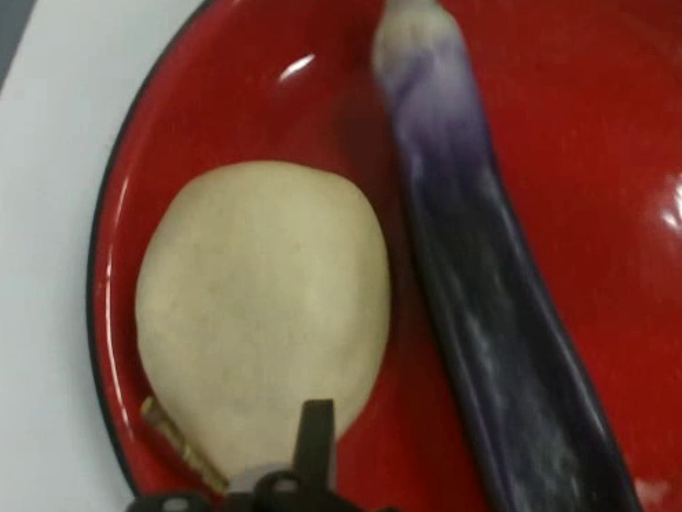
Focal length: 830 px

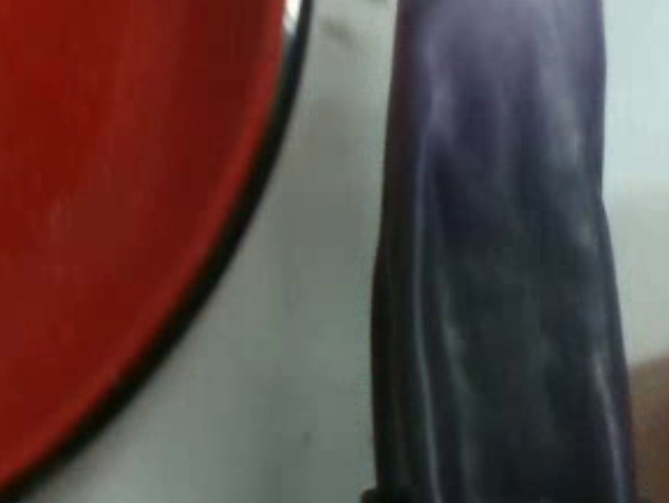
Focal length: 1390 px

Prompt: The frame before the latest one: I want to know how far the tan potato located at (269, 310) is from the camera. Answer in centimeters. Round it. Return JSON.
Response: {"value_cm": 22}

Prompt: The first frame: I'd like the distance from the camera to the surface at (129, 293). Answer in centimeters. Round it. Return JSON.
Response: {"value_cm": 26}

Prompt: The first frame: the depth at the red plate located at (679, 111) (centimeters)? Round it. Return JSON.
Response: {"value_cm": 26}

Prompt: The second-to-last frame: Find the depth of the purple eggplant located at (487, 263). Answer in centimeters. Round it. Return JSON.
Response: {"value_cm": 24}

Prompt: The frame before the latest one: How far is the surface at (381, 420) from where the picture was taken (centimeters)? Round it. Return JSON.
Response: {"value_cm": 26}

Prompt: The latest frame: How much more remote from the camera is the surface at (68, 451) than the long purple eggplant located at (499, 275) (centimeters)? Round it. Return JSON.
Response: {"value_cm": 6}

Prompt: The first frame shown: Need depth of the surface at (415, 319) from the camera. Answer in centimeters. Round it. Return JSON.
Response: {"value_cm": 27}

